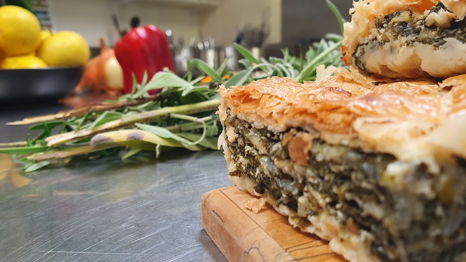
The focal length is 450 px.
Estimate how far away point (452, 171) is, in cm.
25.0
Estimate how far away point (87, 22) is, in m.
0.97
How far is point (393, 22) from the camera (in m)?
0.32
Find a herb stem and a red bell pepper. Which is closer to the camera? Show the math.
Herb stem: pixel (133, 121), depth ≈ 42.1 cm
Red bell pepper: pixel (142, 54), depth ≈ 65.5 cm
Depths: 42.1 < 65.5
Answer: herb stem
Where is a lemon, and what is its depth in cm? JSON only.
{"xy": [64, 49], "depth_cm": 62.9}
